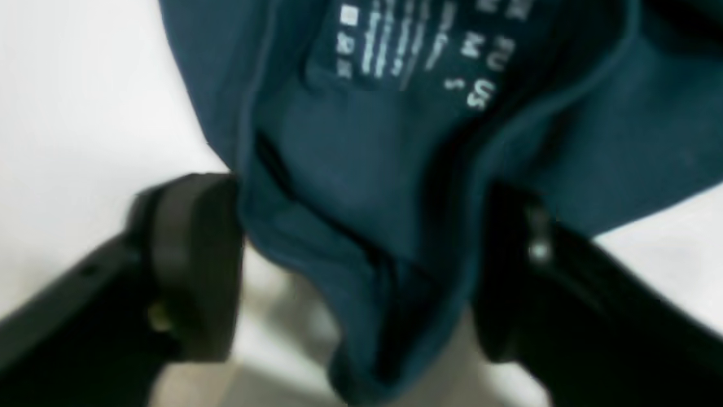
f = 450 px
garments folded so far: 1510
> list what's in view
dark teal fabric with white print, two black gripper fingers, white surface
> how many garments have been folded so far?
1510 garments have been folded so far.
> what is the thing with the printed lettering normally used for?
It looks like a garment, so it's normally used for wearing.
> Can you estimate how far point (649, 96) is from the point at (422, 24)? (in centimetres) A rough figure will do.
6 cm
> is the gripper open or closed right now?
It's partly open, with the fingers apart on either side of a fold of fabric.
